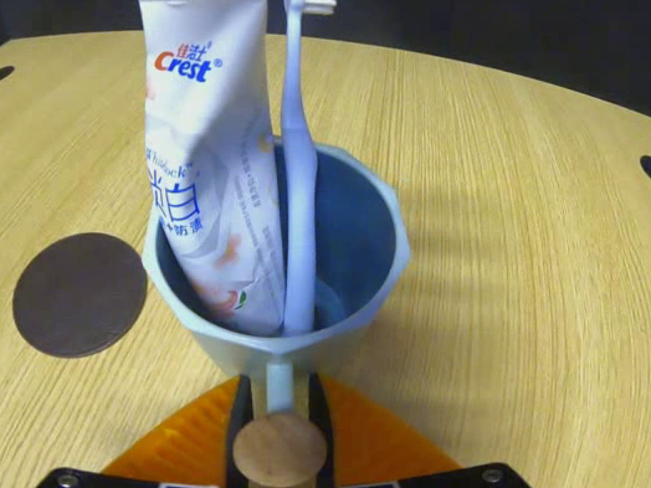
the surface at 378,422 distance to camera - 10.9 centimetres
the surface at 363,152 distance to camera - 30.0 centimetres
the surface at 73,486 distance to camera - 6.1 centimetres
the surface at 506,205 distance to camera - 27.1 centimetres
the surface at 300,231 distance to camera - 13.2 centimetres
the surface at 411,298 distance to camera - 22.4 centimetres
